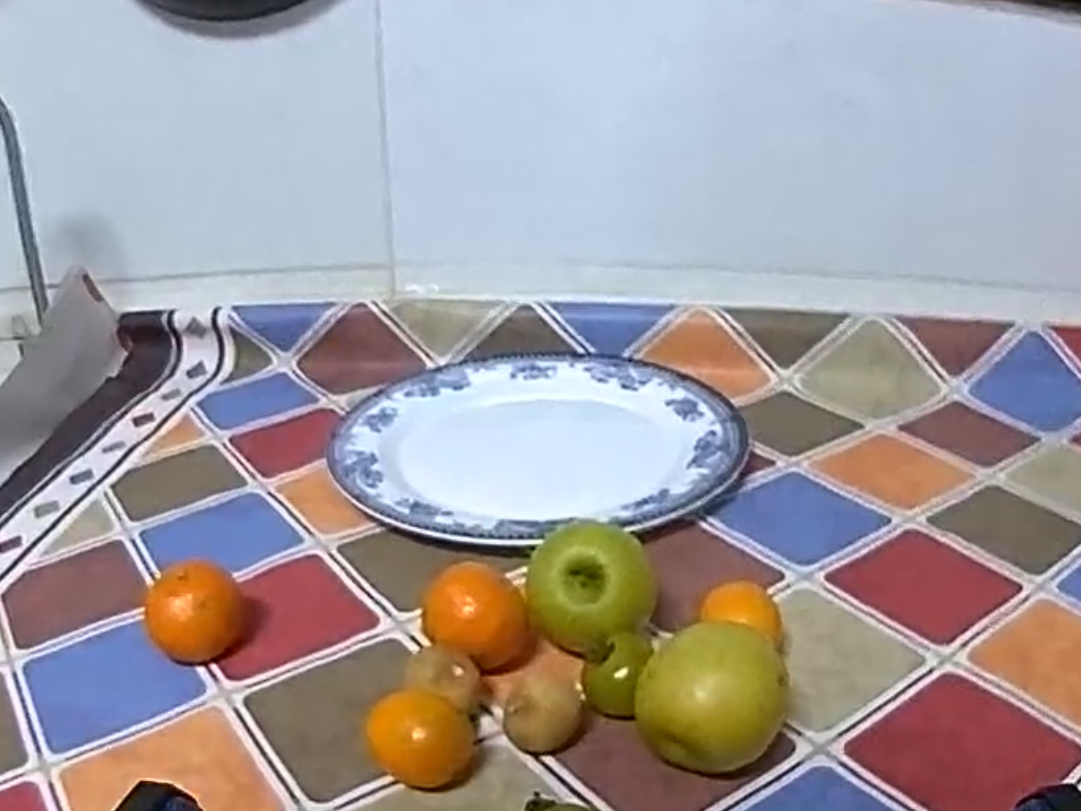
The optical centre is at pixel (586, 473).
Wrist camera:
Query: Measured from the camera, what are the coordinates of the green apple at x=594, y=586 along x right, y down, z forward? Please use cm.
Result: [-0.4, 3.2, 35.5]
